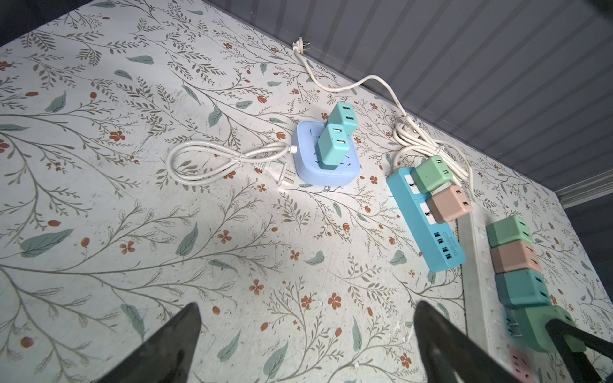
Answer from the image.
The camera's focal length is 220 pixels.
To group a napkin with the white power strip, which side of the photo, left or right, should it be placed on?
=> Right.
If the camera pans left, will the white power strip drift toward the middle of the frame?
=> No.
